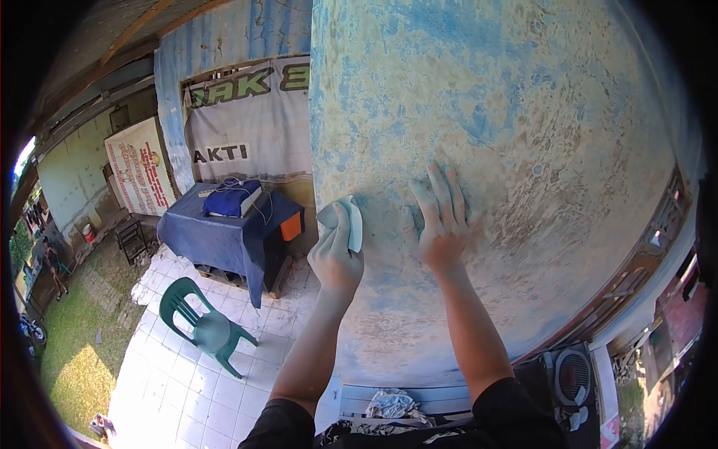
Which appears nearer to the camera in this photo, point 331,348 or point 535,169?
point 535,169

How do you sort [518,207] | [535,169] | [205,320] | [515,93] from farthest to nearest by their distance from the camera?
[205,320] > [518,207] > [535,169] > [515,93]

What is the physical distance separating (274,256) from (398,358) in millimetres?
1838

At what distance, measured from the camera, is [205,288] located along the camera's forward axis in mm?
2372

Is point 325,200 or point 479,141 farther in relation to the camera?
point 325,200

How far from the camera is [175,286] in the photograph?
1.270 metres

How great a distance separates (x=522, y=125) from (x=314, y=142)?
290 mm

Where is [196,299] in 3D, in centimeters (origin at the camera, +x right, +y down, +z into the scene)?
(-205.9, 83.6, 218.3)

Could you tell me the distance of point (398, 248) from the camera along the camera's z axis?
0.408 m

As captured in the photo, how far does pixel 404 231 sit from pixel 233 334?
176.2cm

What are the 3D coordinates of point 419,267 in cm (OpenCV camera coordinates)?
(11.0, 7.0, 44.2)

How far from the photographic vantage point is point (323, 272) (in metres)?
0.347

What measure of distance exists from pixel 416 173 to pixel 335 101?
0.148m

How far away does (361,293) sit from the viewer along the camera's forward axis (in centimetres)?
51.9

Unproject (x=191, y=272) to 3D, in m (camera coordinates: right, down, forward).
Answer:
(-2.292, 0.544, 2.401)

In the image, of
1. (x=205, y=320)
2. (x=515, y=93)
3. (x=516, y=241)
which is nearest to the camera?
(x=515, y=93)

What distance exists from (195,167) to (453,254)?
298.9 centimetres

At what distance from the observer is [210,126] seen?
73.90 inches

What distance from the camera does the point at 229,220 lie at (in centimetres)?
172.1

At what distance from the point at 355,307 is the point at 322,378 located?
23.6cm

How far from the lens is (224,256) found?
1.966 metres

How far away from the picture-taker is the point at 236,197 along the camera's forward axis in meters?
1.637
